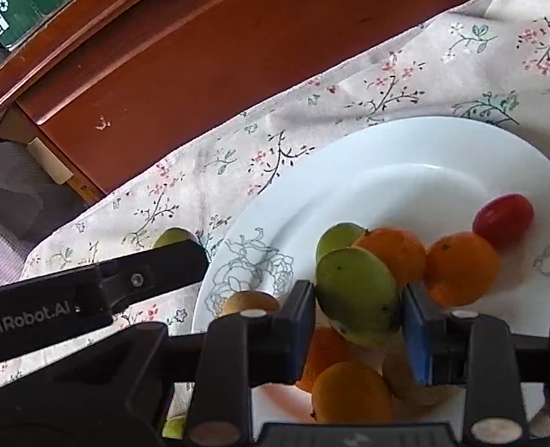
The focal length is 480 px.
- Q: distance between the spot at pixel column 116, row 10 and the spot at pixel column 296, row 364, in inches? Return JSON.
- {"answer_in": 11.0}
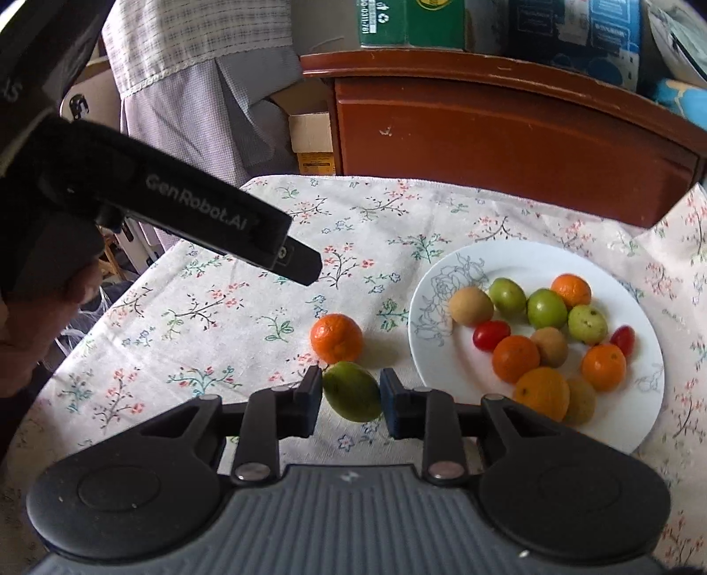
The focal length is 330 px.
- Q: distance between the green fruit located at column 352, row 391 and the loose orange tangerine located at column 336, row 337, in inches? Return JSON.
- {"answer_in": 2.5}
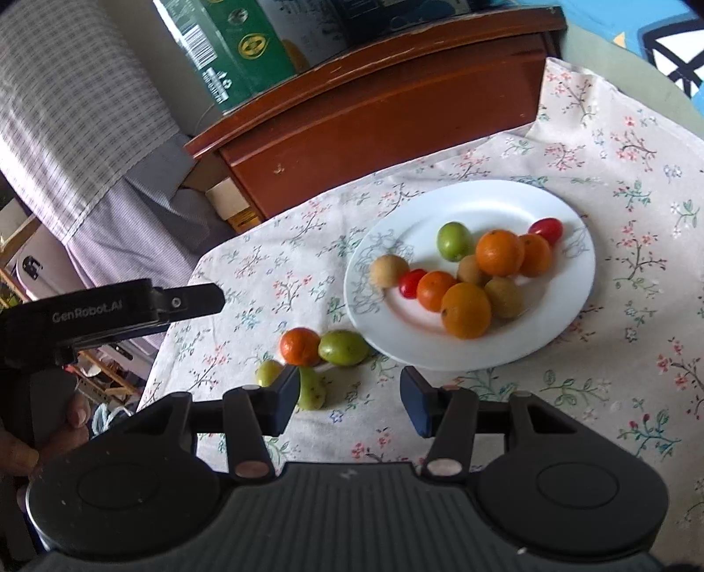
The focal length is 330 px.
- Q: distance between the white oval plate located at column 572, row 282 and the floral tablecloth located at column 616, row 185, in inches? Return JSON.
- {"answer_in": 5.5}
